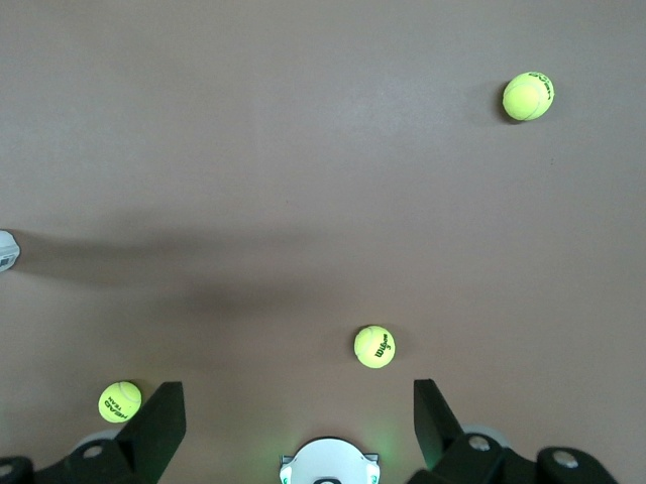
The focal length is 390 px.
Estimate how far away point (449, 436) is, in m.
0.114
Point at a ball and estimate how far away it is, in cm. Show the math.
Location: (528, 96)
Opposite edges: (528, 73), (528, 120)
Size in the image = 120 − 73 = 47 px
Physical size ≈ 6.5 cm
Distance from the camera = focal length × physical size / size in the image = 390 × 6.5 / 47 = 53.9 cm
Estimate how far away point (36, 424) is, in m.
0.742
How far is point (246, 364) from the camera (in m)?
0.706
